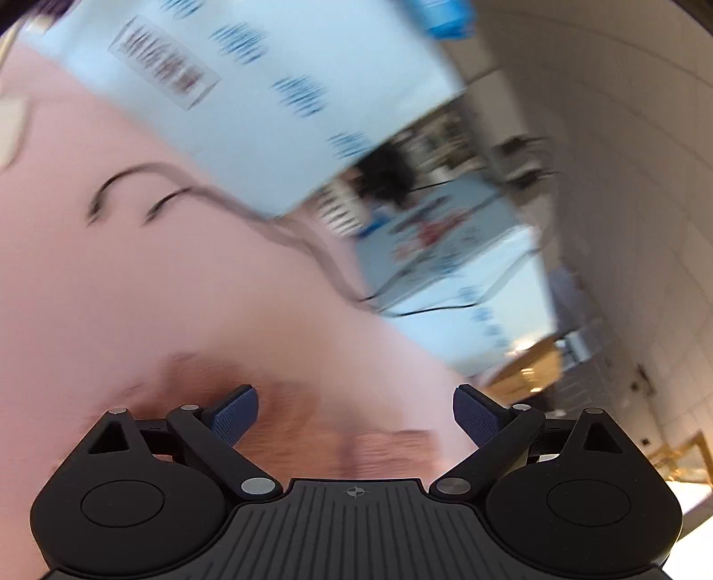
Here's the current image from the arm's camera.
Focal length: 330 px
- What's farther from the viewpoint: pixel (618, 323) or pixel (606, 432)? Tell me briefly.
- My answer is pixel (618, 323).
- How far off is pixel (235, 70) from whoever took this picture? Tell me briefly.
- Estimated at 9.5 inches.
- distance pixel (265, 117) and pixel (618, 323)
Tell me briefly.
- 217.7 inches
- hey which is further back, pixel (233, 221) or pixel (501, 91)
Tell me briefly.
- I'd go with pixel (501, 91).
